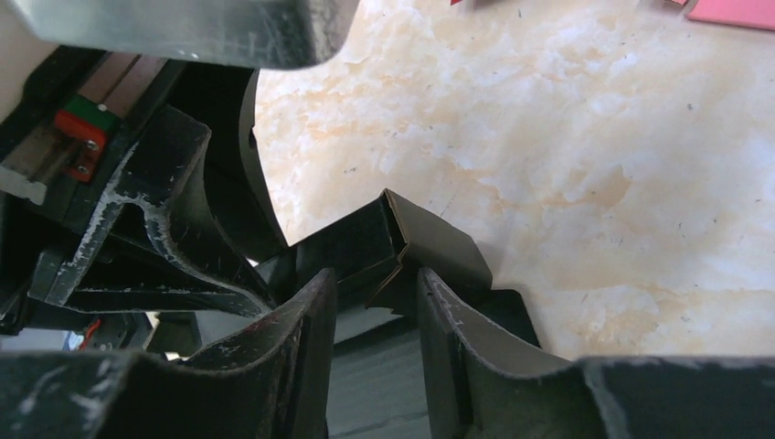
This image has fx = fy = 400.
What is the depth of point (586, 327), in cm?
17.0
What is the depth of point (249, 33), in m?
0.04
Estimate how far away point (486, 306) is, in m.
0.19
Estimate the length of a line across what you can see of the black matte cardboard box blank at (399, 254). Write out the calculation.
Actual span: about 4.5 cm
Opposite edges: (370, 305), (425, 209)
Span in the image = sqrt((425 - 370)^2 + (305 - 209)^2) = 111 px
